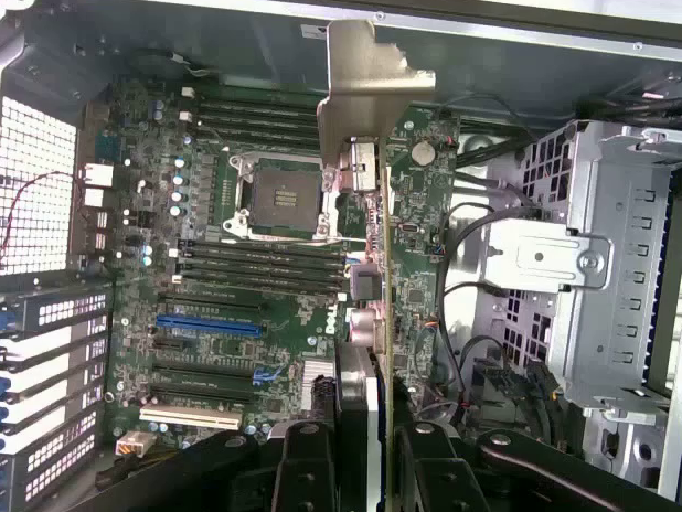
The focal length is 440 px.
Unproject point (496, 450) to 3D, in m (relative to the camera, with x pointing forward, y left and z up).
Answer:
(0.096, -0.035, -0.044)

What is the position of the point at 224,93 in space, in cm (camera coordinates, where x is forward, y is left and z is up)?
(38.0, 10.2, 14.2)

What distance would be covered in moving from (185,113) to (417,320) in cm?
27.3

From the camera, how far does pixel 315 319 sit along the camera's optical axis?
15.21 inches

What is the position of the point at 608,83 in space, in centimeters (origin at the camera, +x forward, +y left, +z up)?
(28.1, -17.4, 11.2)

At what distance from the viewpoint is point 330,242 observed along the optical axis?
383mm

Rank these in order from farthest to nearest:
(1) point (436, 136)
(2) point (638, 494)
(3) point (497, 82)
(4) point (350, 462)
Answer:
(1) point (436, 136), (3) point (497, 82), (4) point (350, 462), (2) point (638, 494)

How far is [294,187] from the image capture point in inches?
15.11

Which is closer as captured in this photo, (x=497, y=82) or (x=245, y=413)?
(x=497, y=82)

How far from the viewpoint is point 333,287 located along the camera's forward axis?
0.384m

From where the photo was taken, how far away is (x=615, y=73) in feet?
0.867

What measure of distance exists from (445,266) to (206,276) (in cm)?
21.2

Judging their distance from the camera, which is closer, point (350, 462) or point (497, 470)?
point (497, 470)

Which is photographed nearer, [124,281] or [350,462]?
[350,462]

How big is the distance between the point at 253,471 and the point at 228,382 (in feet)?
1.031

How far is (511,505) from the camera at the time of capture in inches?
3.69

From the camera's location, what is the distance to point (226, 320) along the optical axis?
0.390 m

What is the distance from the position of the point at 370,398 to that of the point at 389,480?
23 mm

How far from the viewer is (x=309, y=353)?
386mm

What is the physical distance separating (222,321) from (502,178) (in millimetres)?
280

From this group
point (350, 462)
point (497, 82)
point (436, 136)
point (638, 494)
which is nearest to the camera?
point (638, 494)

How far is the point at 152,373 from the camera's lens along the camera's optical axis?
0.392 meters

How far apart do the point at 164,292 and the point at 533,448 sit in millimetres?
359
